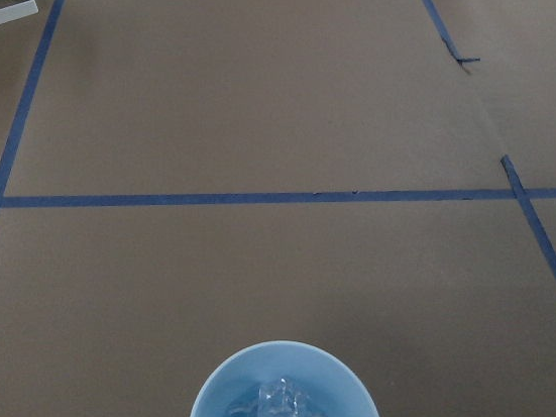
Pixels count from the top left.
Q1. Which of these two is further from the camera: the surface at (x=5, y=363), the surface at (x=360, y=293)?
A1. Farther: the surface at (x=360, y=293)

Q2. Check whether the surface at (x=377, y=16) lies at a greater depth than the surface at (x=523, y=224). (Y/N)
A2. Y

Q3. how far away is the surface at (x=284, y=108) from the camera in this shot
Report lengths in cm. No need to be exact.
A3. Maybe 41 centimeters.

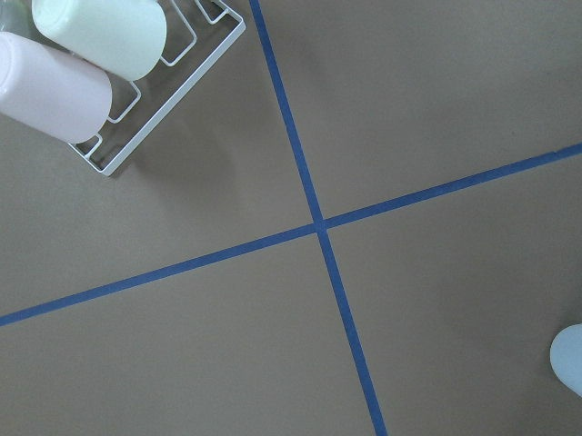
Q4. Which of these two is further from the camera: the surface at (x=59, y=127), the surface at (x=493, y=74)?
A4. Farther: the surface at (x=493, y=74)

Q5. how far away is the surface at (x=449, y=143) from the camera in this shot
Report lengths in cm. No need to be exact.
A5. Maybe 42 centimeters.

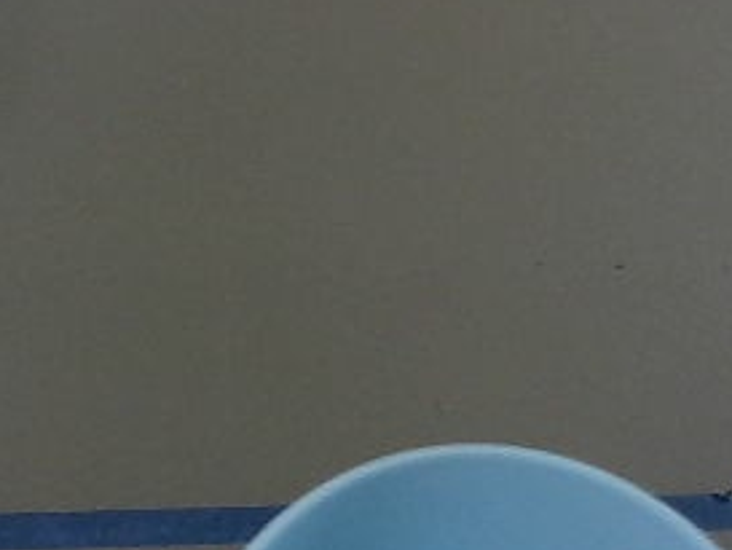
Q6. Which of these two is further from the camera: the surface at (x=298, y=379), the surface at (x=148, y=207)?
A6. Farther: the surface at (x=148, y=207)

Q7. how far away is the surface at (x=30, y=363) from the camera in this shot
Report lengths in cm. No need to be exact.
A7. Maybe 31 centimeters.

